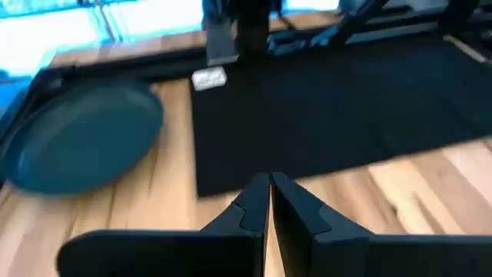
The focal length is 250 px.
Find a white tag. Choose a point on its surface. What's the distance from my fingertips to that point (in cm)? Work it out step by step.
Where the fingertips would meet: pixel (271, 184), depth ≈ 11.0 cm
White tag: pixel (209, 78), depth ≈ 44.9 cm
Ahead = object depth − fingertip depth = 44.9 − 11.0 = 33.9 cm
Right of the fingertips ≈ -8.0 cm
Down from the fingertips ≈ -13.2 cm
Straight-line distance = √(ahead² + right² + down²) = √(33.9² + (-8.0)² + (-13.2)²) = 37.2 cm
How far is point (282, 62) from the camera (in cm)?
46.7
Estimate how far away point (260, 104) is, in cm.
39.3
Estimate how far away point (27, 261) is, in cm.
23.9
